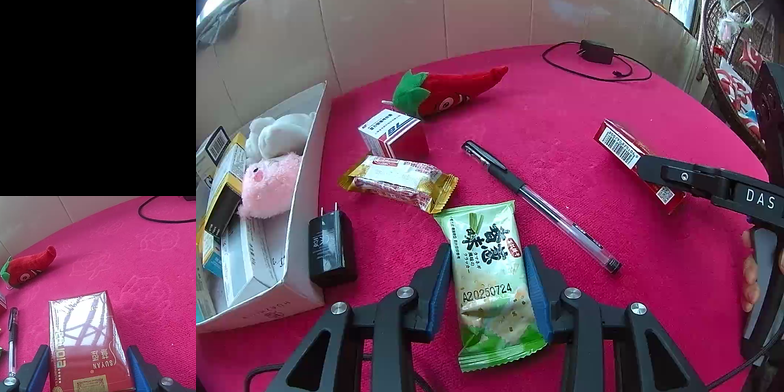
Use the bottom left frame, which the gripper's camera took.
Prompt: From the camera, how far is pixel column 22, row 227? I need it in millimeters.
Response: Its depth is about 390 millimeters.

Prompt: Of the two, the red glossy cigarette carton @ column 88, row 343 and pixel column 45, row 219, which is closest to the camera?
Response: the red glossy cigarette carton @ column 88, row 343

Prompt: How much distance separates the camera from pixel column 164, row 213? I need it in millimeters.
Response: The depth is 269 millimeters.

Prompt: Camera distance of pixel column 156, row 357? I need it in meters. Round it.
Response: The camera is 0.12 meters from pixel column 156, row 357.

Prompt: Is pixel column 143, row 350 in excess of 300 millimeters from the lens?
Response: no

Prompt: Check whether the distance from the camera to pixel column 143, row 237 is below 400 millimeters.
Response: yes

